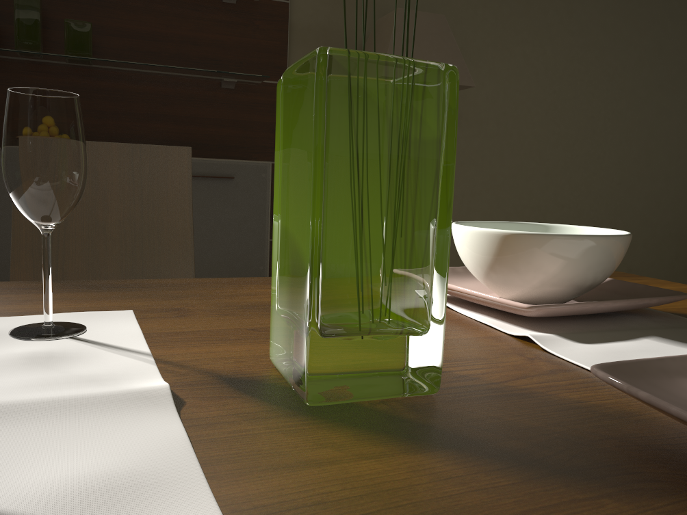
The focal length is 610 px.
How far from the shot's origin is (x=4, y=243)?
2461mm

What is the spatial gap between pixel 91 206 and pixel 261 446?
3.41ft

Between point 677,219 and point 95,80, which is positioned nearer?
point 95,80

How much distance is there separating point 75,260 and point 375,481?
1067 millimetres

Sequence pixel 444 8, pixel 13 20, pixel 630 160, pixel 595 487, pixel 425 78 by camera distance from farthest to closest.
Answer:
pixel 630 160 > pixel 444 8 > pixel 13 20 > pixel 425 78 > pixel 595 487

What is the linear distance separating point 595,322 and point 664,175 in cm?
397

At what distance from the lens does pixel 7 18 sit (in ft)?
8.72

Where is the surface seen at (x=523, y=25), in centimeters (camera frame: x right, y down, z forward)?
(108, -139, 363)

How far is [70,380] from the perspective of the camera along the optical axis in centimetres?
45

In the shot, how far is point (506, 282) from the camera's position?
771 millimetres

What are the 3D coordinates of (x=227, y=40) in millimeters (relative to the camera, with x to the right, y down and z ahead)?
(-572, -1071, 2997)

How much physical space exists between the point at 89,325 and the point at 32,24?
238cm

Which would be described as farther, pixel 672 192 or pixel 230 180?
pixel 672 192

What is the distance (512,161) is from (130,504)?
3685 mm

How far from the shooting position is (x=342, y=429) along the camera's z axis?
0.40m

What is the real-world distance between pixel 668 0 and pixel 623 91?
0.68m

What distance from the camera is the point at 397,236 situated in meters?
0.44

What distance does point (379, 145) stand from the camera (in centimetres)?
42

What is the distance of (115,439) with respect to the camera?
364 millimetres

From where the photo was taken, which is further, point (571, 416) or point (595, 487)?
point (571, 416)

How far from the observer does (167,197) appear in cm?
133

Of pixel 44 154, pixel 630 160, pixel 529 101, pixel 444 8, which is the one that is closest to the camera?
pixel 44 154

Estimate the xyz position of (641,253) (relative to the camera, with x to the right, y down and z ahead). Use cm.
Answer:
(206, -3, 419)
